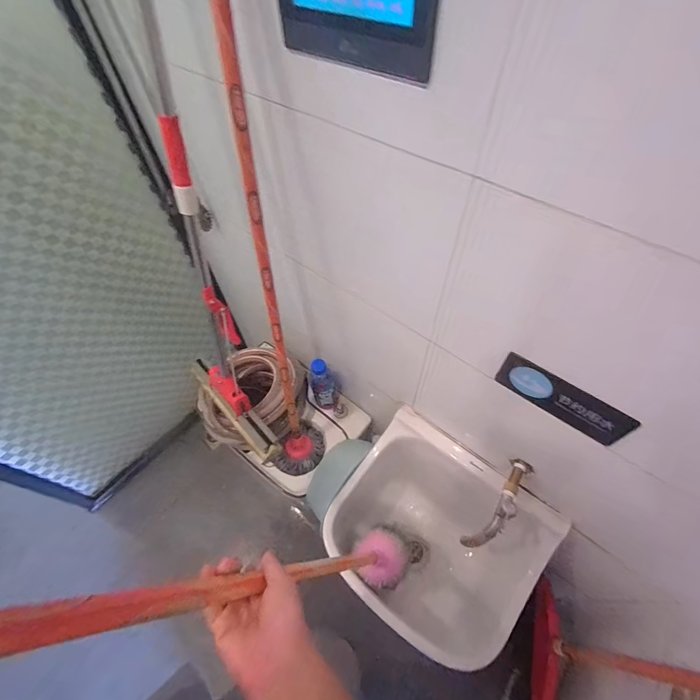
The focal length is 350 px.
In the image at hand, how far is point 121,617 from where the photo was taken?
0.23 meters

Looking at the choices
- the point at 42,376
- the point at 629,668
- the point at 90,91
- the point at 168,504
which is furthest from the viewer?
the point at 168,504

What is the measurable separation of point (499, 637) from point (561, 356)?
564 mm

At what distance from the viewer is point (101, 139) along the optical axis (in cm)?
79.8

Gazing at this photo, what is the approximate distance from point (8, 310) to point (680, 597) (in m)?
1.41

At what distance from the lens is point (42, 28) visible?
72.8 cm

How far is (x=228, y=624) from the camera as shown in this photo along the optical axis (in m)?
0.32

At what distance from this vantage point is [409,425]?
853 mm

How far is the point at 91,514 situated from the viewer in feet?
4.24

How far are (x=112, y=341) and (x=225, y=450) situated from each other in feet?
1.97

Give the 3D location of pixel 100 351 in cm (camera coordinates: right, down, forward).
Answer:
(-71.3, 0.3, 102.2)

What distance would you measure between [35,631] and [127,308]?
3.222 feet

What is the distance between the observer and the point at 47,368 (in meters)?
0.94

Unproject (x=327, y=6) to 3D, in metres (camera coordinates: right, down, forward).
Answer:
(-0.022, -0.352, 0.363)

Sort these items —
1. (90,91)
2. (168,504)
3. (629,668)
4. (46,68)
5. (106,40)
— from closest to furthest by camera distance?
(629,668)
(106,40)
(46,68)
(90,91)
(168,504)

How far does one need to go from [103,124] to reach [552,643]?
152.1 centimetres

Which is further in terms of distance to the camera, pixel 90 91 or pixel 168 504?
pixel 168 504

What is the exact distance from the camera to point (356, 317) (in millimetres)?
817

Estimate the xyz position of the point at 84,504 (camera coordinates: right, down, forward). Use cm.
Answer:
(-93.7, 54.4, 126.0)

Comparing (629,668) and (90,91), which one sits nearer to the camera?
(629,668)

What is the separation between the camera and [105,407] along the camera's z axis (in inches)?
44.24

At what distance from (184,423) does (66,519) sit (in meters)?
0.48

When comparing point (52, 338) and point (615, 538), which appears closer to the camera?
point (615, 538)
